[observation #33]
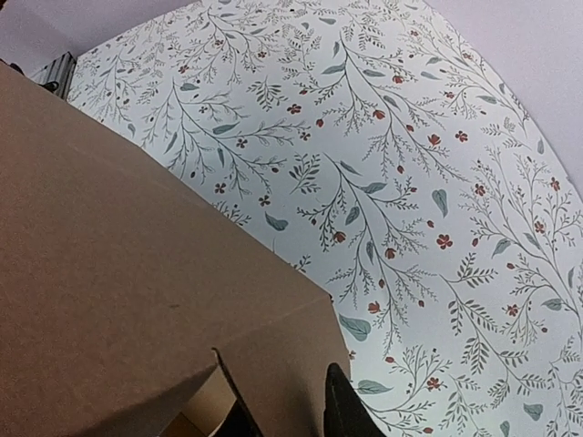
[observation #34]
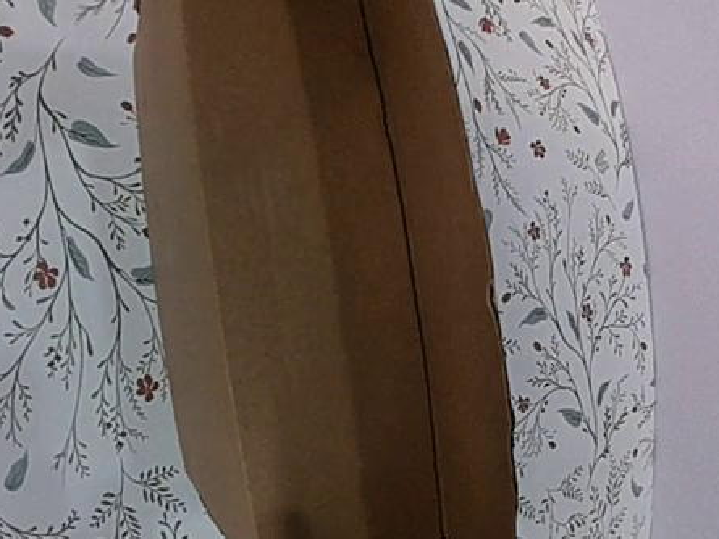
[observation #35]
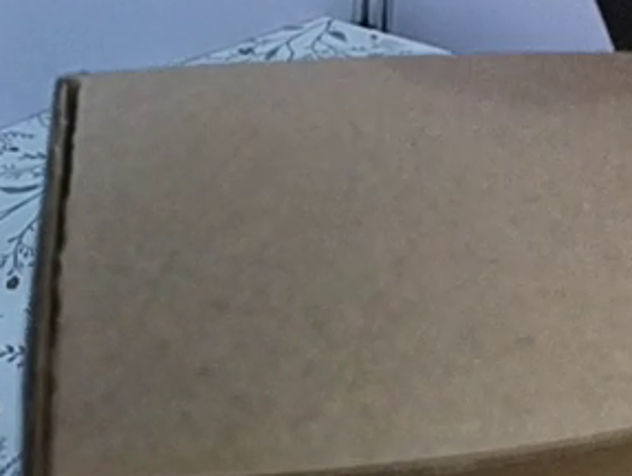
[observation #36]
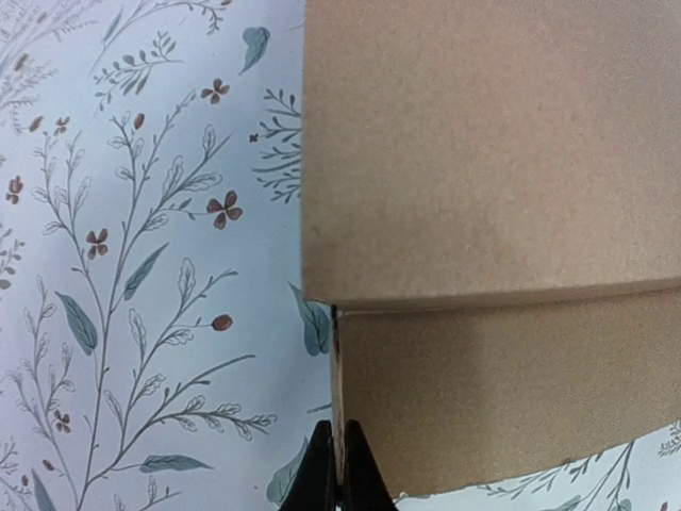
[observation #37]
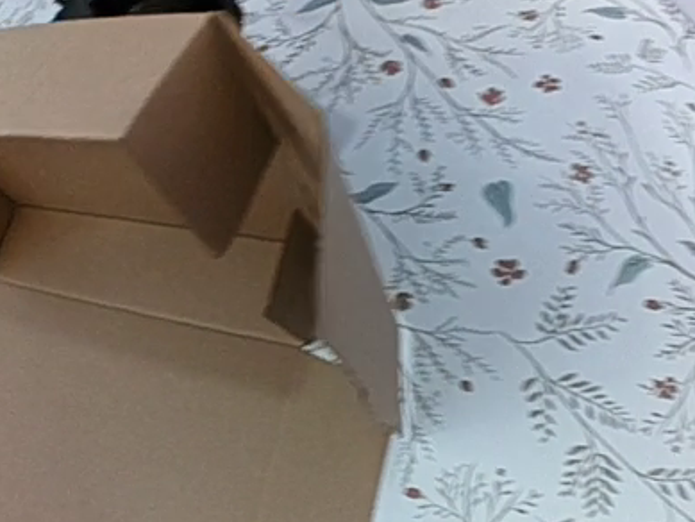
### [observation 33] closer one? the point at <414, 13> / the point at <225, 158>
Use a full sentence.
Comparing the point at <414, 13> and the point at <225, 158>, the smaller distance from the camera belongs to the point at <225, 158>.

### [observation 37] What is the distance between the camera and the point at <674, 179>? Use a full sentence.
The point at <674, 179> lies at roughly 335 mm from the camera.

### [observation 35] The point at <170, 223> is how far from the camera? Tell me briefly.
The point at <170, 223> sits 65 mm from the camera.

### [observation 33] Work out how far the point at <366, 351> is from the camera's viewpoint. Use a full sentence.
From the lens, the point at <366, 351> is about 263 mm away.

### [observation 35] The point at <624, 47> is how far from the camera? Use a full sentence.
The distance between the lens and the point at <624, 47> is 124 mm.

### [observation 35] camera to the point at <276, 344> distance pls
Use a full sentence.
The distance from the camera to the point at <276, 344> is 56 mm.

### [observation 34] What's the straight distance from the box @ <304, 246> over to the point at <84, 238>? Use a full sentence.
The straight-line distance between the box @ <304, 246> and the point at <84, 238> is 200 mm.

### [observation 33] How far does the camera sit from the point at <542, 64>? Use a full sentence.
Looking through the camera, the point at <542, 64> is about 282 mm away.

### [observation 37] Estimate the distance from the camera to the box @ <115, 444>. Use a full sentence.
The camera sees the box @ <115, 444> at a depth of 325 mm.

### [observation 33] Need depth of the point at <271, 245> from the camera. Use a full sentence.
The estimated depth of the point at <271, 245> from the camera is 311 mm.

